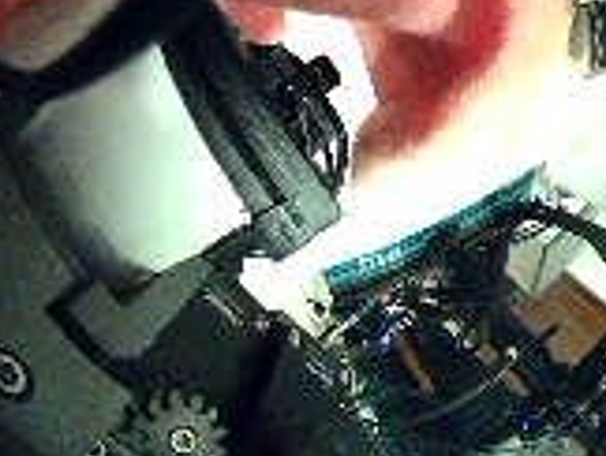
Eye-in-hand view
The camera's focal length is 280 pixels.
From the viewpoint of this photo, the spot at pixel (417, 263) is 15.2 inches away.
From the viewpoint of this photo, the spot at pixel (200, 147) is 6.6 inches away.
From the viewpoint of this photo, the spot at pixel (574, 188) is 11.7 inches away.
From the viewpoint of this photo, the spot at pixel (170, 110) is 5.9 inches away.
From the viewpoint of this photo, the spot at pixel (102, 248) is 8.4 inches away.
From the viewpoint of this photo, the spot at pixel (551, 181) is 13.0 inches away.
